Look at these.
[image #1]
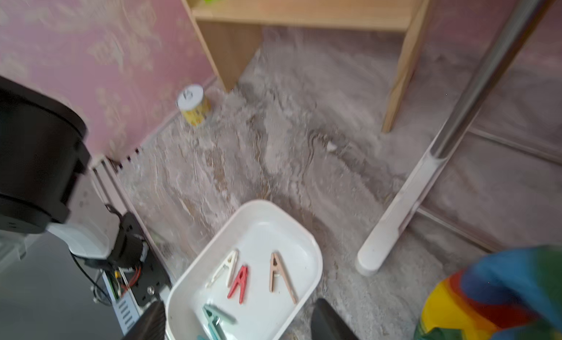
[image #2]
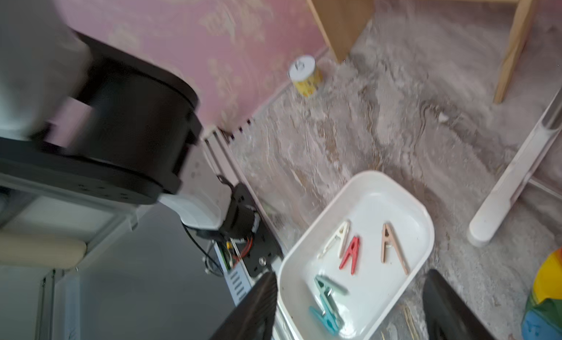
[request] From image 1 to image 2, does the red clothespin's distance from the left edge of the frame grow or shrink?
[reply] Grow
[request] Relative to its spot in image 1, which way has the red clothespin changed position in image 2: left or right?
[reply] Right
